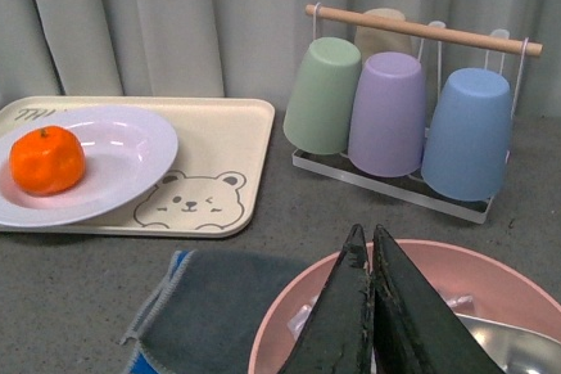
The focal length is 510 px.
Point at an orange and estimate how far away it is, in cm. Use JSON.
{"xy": [48, 162], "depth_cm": 53.5}
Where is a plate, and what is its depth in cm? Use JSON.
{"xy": [127, 142], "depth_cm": 64.3}
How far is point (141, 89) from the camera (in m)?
0.741
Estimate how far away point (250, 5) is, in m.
0.658
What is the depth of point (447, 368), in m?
0.066
